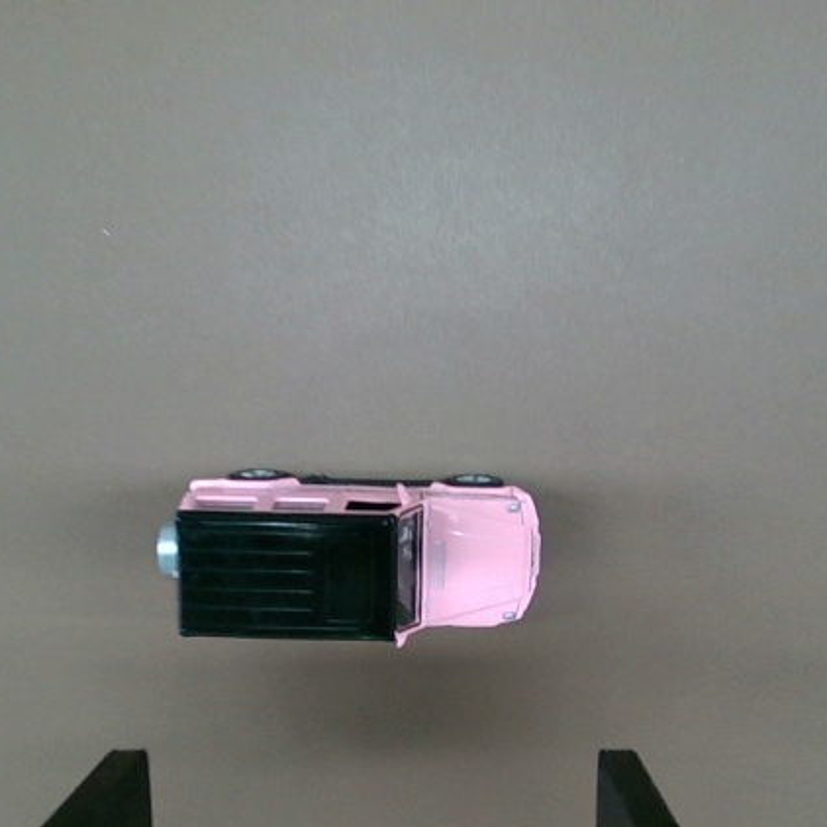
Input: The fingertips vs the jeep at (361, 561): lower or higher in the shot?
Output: Lower
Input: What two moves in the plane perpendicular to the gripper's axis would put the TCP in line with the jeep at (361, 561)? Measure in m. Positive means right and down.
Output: (-0.01, -0.03)
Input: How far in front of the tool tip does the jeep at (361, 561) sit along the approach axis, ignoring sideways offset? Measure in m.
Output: 0.08
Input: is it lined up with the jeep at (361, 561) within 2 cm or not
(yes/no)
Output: No
